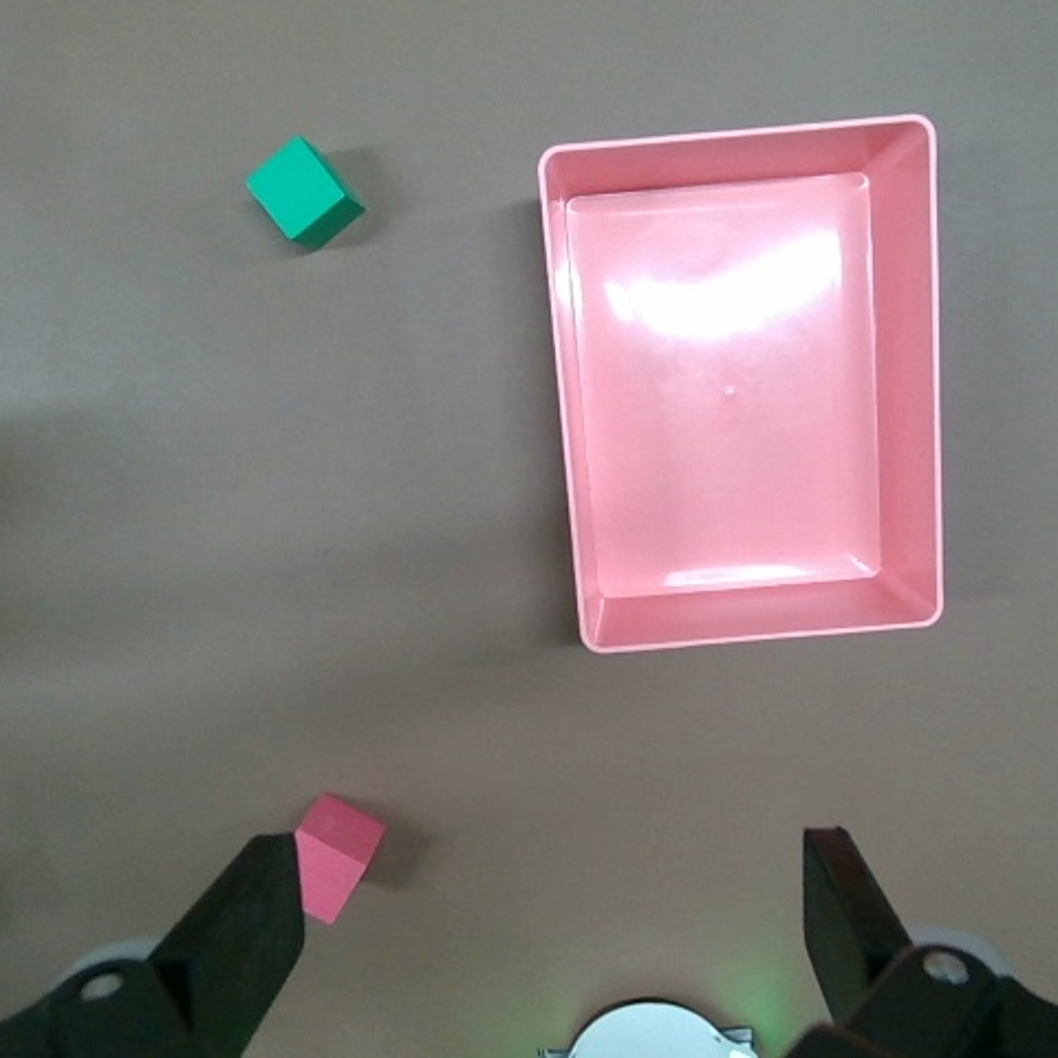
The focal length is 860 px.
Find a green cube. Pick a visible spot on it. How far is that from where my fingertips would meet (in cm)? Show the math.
Where the fingertips would meet: at (552, 843), depth ≈ 16.4 cm
Green cube: at (298, 186), depth ≈ 56.4 cm
Ahead = object depth - fingertip depth = 56.4 - 16.4 = 40.0 cm
Right of the fingertips ≈ -19.6 cm
Down from the fingertips ≈ -29.0 cm
Straight-line distance = sqrt(ahead^2 + right^2 + down^2) = sqrt(40.0^2 + (-19.6)^2 + (-29.0)^2) = 53.2 cm
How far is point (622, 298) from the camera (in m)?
0.623
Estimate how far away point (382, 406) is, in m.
0.638
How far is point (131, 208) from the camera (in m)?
0.612
